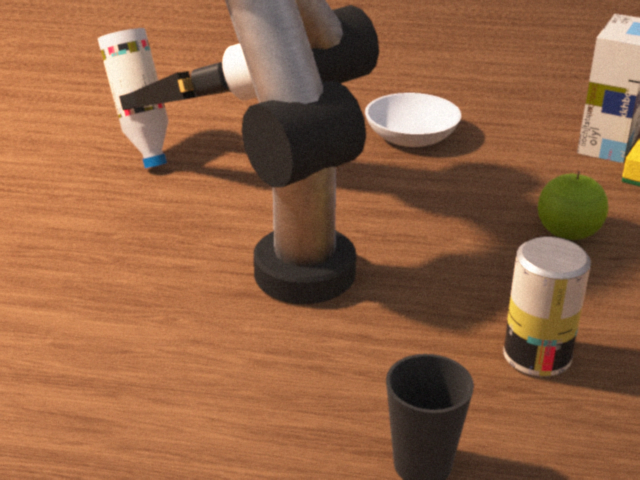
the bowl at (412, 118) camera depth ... 52.9 inches
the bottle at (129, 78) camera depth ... 46.3 inches
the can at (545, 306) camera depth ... 32.9 inches
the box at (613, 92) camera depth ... 47.5 inches
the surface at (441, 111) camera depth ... 52.4 inches
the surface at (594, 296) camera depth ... 39.1 inches
